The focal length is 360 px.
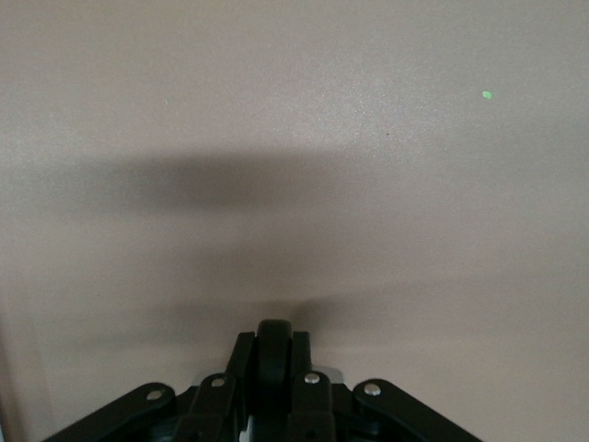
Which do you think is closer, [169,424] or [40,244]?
[169,424]

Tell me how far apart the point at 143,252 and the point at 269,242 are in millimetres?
71

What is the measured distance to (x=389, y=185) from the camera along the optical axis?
189mm

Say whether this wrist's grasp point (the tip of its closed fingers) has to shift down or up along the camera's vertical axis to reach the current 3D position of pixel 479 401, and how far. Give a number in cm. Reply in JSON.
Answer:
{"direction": "down", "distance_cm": 4.9}

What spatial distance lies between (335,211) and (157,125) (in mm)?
103

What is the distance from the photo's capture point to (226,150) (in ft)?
0.61

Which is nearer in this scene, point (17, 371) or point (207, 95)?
point (207, 95)

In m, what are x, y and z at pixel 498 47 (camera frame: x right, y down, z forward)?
(0.100, -0.087, 0.175)

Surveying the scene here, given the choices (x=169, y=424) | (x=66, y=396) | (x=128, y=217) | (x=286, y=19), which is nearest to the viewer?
(x=169, y=424)

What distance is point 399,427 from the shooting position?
3.66 inches

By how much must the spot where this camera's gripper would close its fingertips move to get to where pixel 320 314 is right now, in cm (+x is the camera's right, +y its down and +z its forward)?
(2.4, -0.7, 4.0)

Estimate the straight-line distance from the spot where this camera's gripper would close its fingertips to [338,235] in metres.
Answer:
0.07

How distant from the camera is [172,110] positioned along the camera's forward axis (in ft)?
0.60

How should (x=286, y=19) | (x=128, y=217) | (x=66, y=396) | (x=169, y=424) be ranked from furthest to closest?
(x=66, y=396)
(x=128, y=217)
(x=286, y=19)
(x=169, y=424)

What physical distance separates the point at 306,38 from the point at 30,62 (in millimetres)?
140

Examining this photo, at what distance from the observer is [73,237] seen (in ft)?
0.64

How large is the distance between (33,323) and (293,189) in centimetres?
17.1

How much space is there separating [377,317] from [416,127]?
0.348ft

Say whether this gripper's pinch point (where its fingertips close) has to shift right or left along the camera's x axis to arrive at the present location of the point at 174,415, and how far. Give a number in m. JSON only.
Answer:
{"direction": "left", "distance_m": 0.027}

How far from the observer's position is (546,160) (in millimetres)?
185

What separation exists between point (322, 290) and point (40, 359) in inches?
6.82

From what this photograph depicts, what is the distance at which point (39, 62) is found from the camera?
0.18m

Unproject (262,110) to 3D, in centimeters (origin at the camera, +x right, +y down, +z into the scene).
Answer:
(-1.7, -5.7, 18.2)

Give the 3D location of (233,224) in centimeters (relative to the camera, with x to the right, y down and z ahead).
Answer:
(-3.4, 0.1, 19.4)

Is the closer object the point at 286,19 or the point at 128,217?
the point at 286,19

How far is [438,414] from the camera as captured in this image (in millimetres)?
97

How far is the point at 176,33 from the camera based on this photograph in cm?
17.5
